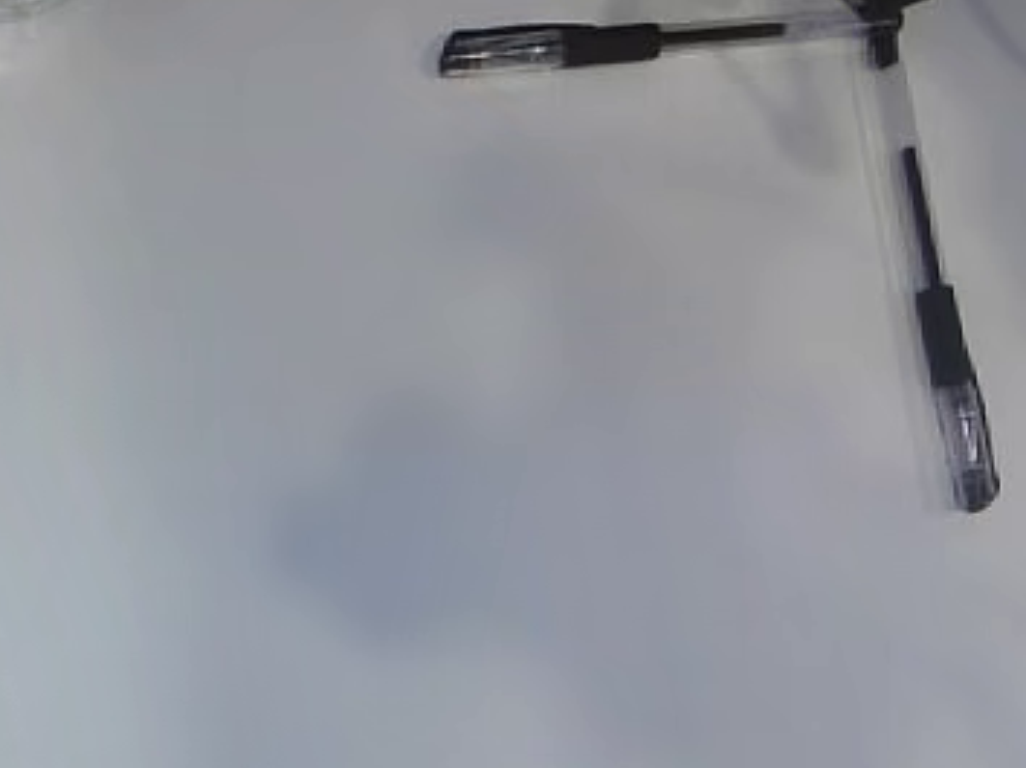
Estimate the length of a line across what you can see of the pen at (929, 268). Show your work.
True size: about 15.2 cm
Opposite edges: (878, 29), (980, 507)
Size in pixels = sqrt((980 - 878)^2 + (507 - 29)^2) = 489 px
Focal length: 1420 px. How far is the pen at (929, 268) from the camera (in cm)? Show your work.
Depth = focal length * true size / size in pixels = 1420 * 15.2 / 489 = 44.1 cm
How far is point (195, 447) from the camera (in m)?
0.378
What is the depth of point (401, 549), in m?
0.384
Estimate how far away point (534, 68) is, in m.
0.418
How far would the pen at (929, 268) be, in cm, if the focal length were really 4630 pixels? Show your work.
Depth = focal length * true size / size in pixels = 4630 * 15.2 / 489 = 143.9 cm
